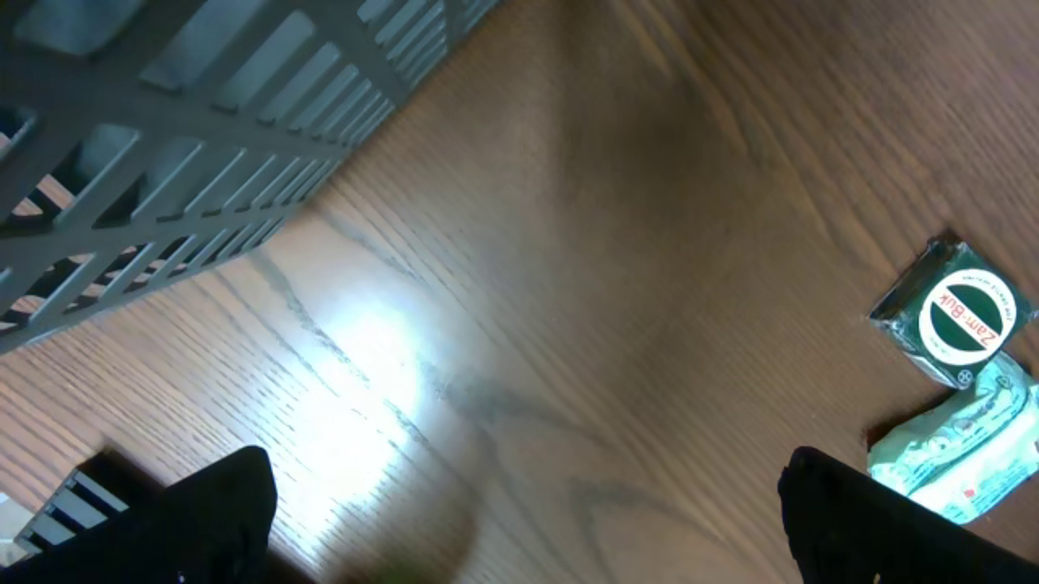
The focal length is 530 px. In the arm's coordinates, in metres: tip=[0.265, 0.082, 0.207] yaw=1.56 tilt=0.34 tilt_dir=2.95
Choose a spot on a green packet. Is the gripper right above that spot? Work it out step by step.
Green packet: at (950, 313)
Going straight down, the gripper lands at: (497, 306)
Error right in the picture ≈ 0.258 m
Error up in the picture ≈ 0.001 m
Picture right, in the arm's axes = (cos(yaw), sin(yaw)) = (cos(1.56), sin(1.56)) = (0.011, 1.000)
Picture up, in the arm's axes = (-sin(yaw), cos(yaw)) = (-1.000, 0.011)
Move = error right * picture right + error up * picture up = 0.258 * (0.011, 1.000) + 0.001 * (-1.000, 0.011) = (0.002, 0.258) m
New position = tip + move = (0.265, 0.082) + (0.002, 0.258) = (0.267, 0.340) m
Distance to move = sqrt(0.002^2 + 0.258^2) = 0.258 m
Lined up (within 0.02 m)? 0.258 >= 0.02, so no
